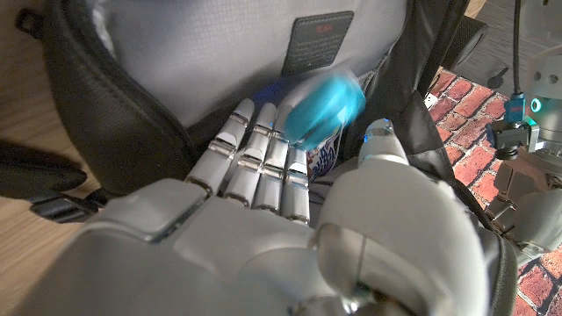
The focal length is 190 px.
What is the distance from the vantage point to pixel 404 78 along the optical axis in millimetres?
291

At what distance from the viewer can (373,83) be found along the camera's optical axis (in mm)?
306

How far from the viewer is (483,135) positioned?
0.72 metres

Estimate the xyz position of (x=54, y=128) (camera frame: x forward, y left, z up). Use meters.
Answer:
(0.155, 0.182, 0.026)

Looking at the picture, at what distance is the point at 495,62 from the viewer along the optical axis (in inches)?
67.06

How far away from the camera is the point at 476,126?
0.76 m

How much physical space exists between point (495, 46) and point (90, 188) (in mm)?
2690

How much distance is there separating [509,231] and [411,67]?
25.3 centimetres

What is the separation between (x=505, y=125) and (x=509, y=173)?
10.6 centimetres

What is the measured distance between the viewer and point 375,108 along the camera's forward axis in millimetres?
316

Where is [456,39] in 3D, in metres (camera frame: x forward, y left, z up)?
(0.367, -0.323, 0.217)

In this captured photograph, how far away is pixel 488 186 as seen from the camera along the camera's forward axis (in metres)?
0.62

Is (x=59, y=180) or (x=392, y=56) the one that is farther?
(x=392, y=56)

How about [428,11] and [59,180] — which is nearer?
[59,180]

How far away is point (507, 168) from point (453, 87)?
0.79 metres

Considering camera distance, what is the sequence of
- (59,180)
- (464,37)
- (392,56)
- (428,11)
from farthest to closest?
1. (464,37)
2. (392,56)
3. (428,11)
4. (59,180)

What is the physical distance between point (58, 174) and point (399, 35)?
1.302 feet

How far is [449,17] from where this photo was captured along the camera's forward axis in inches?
9.33

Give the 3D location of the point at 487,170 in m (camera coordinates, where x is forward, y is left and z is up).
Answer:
(0.650, -0.677, -0.019)

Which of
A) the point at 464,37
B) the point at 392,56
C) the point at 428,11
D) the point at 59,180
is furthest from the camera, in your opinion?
the point at 464,37

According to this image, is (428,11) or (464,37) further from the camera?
(464,37)

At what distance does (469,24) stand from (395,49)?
0.21 m

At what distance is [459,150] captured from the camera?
2.324 ft
